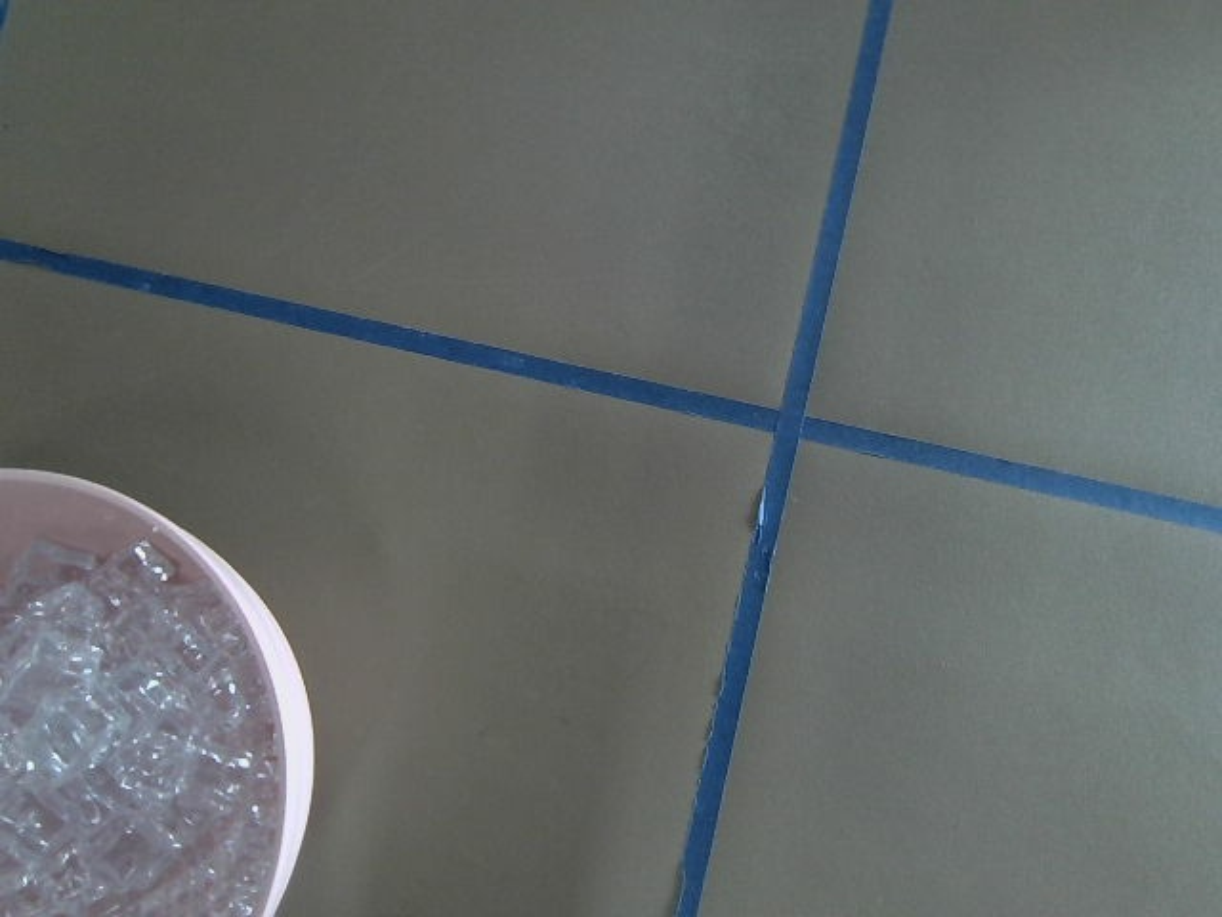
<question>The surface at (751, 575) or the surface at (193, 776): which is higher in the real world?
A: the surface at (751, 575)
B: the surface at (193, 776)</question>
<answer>B</answer>
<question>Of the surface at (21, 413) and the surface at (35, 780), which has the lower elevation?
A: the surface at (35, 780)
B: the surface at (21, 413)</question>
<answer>B</answer>
